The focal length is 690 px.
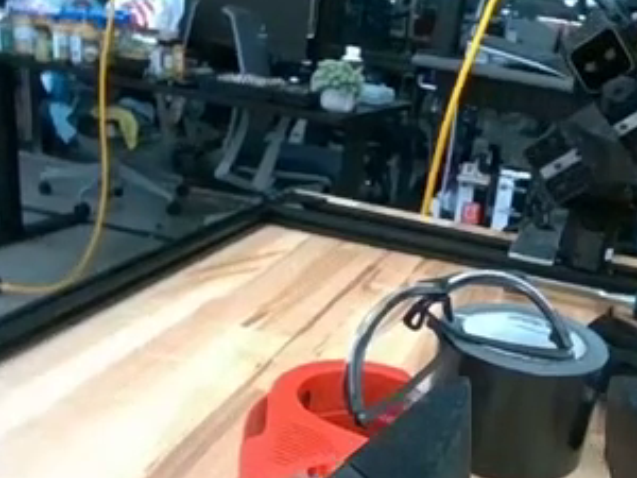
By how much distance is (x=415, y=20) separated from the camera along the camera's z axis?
11.748 ft

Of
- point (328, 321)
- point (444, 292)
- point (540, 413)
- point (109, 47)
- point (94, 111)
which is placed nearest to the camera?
point (540, 413)

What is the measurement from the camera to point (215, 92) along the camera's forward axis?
7.196 ft

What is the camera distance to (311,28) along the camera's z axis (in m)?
3.621

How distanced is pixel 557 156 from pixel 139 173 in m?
3.363

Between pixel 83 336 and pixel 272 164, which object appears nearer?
pixel 83 336

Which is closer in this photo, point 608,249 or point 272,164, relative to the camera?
point 608,249

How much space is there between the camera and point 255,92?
2.146 metres

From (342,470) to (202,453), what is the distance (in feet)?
1.143

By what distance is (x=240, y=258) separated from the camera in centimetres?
71.1

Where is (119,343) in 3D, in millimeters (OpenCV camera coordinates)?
(-137, 75, 521)

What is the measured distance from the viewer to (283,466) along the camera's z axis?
29.2 centimetres

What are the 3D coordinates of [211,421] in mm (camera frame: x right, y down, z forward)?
(-63, 111, 431)

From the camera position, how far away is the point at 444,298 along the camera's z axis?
1.347 feet

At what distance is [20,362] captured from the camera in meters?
0.484

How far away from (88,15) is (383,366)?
2.306 meters

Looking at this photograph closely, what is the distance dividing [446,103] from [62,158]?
10.279ft

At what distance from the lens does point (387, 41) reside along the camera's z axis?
364.5cm

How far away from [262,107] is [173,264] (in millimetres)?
1544

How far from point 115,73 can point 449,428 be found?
2.368 m

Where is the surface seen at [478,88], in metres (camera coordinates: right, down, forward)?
(0.270, -0.254, 1.146)

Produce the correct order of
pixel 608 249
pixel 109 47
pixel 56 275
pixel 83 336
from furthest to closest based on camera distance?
pixel 56 275 > pixel 109 47 > pixel 608 249 > pixel 83 336

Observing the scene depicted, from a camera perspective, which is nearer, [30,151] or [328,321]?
[328,321]
